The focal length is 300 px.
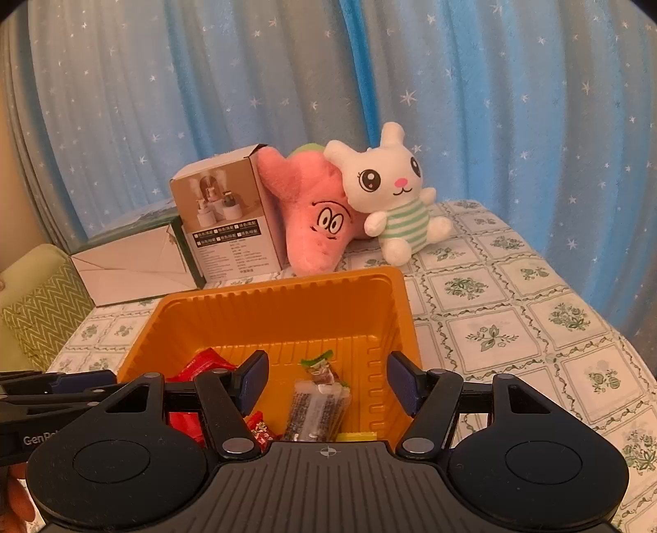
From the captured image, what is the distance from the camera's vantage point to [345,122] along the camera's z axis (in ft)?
1.721

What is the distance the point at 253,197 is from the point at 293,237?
80 mm

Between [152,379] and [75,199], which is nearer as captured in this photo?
[152,379]

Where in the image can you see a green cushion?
(41, 308)

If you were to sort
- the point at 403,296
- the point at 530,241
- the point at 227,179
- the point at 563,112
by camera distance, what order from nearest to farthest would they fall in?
the point at 403,296 < the point at 227,179 < the point at 563,112 < the point at 530,241

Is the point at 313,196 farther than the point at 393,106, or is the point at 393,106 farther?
the point at 393,106

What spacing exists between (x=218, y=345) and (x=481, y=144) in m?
0.613

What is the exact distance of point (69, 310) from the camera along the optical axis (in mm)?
876

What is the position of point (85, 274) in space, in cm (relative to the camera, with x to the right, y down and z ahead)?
(-46.6, -1.8, 45.9)

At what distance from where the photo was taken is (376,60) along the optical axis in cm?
44.6

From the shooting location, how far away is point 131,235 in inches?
16.58

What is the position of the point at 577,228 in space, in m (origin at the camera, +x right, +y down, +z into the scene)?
(0.592, -0.131, 0.539)

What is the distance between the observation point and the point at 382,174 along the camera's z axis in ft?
1.215

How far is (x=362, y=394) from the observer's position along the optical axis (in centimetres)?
26.0

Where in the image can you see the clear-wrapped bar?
(316, 410)

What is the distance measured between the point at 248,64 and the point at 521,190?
674 millimetres

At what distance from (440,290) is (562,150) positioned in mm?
498

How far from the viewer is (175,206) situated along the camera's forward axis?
486 mm

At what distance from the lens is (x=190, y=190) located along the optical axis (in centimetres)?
40.3
